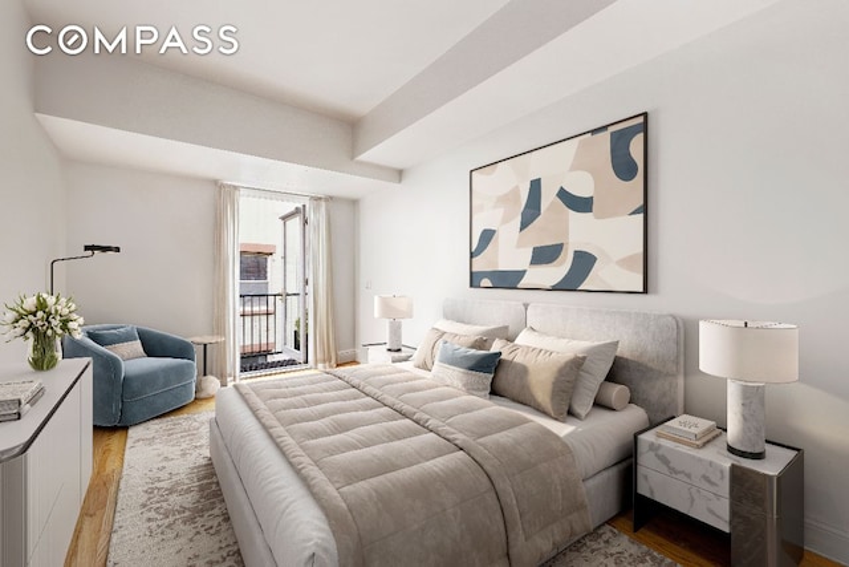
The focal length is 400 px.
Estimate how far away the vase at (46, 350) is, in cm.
204.5
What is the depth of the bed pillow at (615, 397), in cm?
241.4
